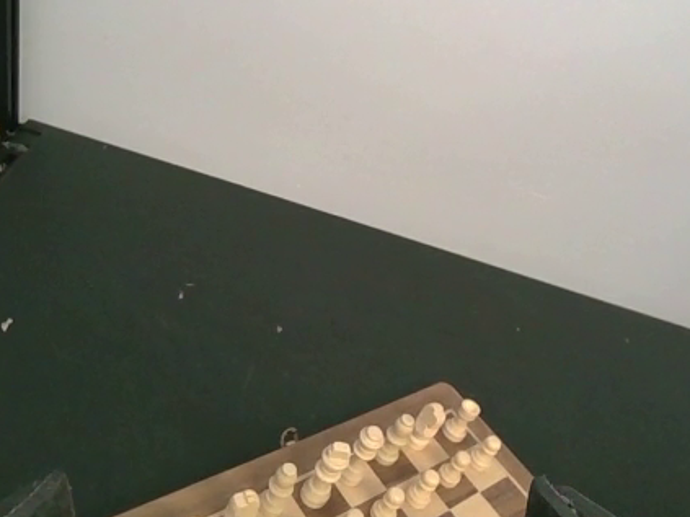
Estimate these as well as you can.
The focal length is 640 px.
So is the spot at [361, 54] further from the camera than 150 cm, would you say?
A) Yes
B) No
B)
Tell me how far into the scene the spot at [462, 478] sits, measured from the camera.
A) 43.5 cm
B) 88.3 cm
A)
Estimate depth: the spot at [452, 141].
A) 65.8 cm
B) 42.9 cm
A)
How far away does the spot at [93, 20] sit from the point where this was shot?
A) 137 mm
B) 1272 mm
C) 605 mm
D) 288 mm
C)
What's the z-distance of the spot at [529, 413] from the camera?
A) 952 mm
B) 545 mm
B)
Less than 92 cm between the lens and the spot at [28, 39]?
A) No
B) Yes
B)
